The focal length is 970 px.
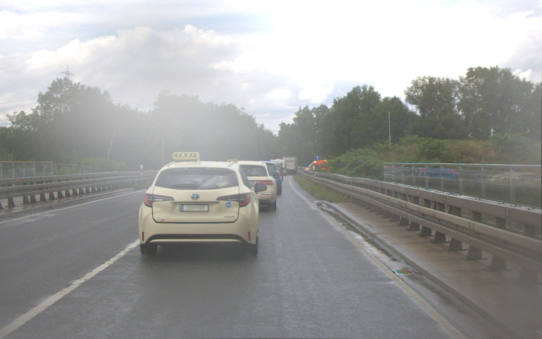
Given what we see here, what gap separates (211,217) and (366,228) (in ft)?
24.6

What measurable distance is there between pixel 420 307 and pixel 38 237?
1014 cm

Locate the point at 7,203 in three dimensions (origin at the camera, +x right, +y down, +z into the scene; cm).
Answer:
(-722, 102, 2664)

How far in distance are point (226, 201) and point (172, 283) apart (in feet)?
7.62

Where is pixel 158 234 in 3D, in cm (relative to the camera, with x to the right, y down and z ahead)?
(-154, 94, 1348)

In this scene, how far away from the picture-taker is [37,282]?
37.6 ft

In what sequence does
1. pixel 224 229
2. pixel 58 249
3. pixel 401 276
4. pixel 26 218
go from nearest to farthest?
1. pixel 401 276
2. pixel 224 229
3. pixel 58 249
4. pixel 26 218

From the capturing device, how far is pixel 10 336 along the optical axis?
8.07 m

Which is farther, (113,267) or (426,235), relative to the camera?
(426,235)

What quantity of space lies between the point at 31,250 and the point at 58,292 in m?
5.17

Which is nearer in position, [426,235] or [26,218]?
[426,235]

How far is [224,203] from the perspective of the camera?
13.5m

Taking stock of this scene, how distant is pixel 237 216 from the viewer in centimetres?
1349

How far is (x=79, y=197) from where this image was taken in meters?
34.4

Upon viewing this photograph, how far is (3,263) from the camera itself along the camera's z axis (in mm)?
13561

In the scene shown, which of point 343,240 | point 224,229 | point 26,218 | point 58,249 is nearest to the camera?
point 224,229

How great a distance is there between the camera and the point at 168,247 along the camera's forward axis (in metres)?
13.6

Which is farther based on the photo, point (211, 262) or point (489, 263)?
point (211, 262)

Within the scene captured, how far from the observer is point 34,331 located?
8.36 metres

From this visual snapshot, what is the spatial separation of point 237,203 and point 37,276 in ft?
9.62

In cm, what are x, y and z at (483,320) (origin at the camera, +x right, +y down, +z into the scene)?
(198, 142, 896)

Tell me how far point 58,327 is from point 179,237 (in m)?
4.86

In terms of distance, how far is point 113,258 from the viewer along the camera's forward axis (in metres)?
14.5
